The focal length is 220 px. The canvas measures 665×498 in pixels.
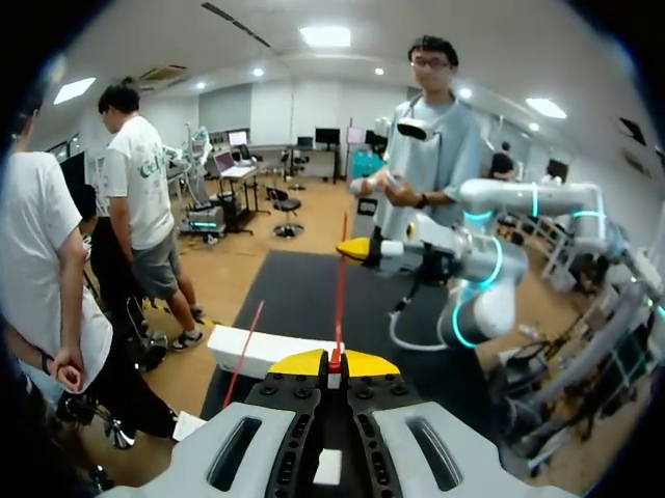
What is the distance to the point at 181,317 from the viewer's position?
1.064 metres

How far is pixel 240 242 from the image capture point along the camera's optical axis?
2.352 metres

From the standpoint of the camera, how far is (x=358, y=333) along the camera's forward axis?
56.4cm

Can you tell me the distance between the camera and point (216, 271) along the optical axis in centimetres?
189.9

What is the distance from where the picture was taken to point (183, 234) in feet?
7.869

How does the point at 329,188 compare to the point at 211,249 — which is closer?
the point at 211,249

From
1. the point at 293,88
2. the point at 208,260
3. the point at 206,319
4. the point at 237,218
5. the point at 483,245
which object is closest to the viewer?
the point at 483,245

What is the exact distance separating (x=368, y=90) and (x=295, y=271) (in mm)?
4666

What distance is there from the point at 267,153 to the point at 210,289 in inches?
145.59

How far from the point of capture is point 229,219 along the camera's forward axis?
2.561 meters

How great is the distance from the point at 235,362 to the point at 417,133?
85.9 centimetres

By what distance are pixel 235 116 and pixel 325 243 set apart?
13.874ft

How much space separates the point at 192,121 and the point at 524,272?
630.3cm

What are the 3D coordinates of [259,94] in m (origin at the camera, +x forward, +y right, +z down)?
(3.763, -1.758, -3.649)

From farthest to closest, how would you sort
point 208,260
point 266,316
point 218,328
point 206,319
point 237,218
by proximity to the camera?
point 237,218 > point 208,260 > point 206,319 > point 266,316 > point 218,328

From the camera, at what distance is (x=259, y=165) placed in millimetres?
2376

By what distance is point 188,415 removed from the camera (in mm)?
235

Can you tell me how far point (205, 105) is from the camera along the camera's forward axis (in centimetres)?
378.9

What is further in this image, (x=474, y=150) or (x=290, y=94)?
(x=290, y=94)

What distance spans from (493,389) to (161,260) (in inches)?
75.74

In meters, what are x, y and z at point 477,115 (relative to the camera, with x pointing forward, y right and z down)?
(3.483, 3.193, -3.204)

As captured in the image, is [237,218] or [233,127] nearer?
[237,218]

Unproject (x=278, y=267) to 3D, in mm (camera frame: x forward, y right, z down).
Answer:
(775, -209, 40)
